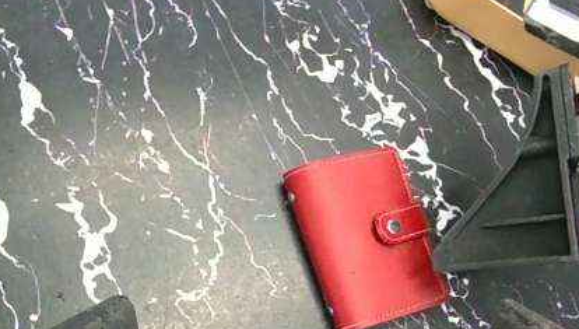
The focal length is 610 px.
1. Which one is less deep in the scene, the spot at pixel (446,221) or the spot at pixel (476,32)? Reply in plain English.
The spot at pixel (446,221), it seems.
2. Is the spot at pixel (101,86) farther from the camera than the spot at pixel (504,144)? Write 1 for yes and 0 for no.
0
3. From where this photo was taken, how far away is the red card holder seen at (365,240)? Reply in plain English.
358 mm from the camera.
4. Guess how far the spot at pixel (189,189) is from the lens. Reply in plain English.
366 mm or so.
5. From where this photo was taken, how far away is the spot at pixel (312,163)? Reply in plain English.
Roughly 372 mm from the viewpoint.
6. Estimate how far the spot at pixel (189,189) lies from the red card holder seen at (365,240) in the physical scene. Reply in plain English.
Looks like 109 mm.
7. How far away from the viewer does the spot at pixel (416,223) sit? Reply in plain English.
Roughly 372 mm.
8. The spot at pixel (101,86) to the spot at pixel (312,163), how far? Reply in plain English.
Straight line: 136 mm.
